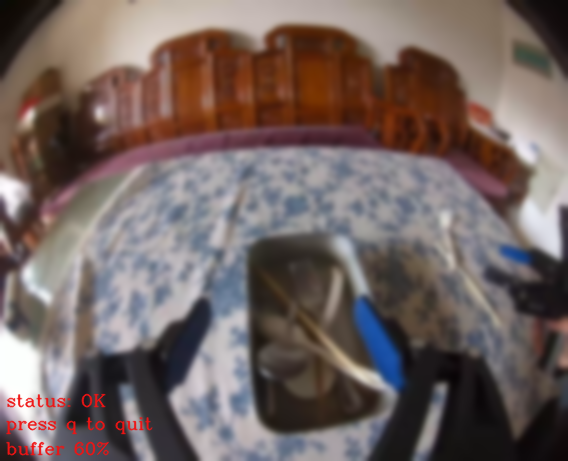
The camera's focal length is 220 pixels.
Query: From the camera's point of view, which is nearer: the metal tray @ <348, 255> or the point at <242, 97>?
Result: The metal tray @ <348, 255>.
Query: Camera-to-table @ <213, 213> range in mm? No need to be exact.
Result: Approx. 386 mm.
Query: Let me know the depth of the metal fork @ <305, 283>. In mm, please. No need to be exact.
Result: Approx. 245 mm.
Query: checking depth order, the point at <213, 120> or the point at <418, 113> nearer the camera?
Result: The point at <418, 113>.
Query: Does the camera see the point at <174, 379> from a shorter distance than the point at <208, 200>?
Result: Yes.
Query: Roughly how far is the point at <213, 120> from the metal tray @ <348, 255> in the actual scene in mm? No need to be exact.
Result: Approx. 1182 mm.
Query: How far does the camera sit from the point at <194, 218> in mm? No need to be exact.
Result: Approx. 378 mm.
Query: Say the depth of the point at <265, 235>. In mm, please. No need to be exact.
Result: Approx. 341 mm.
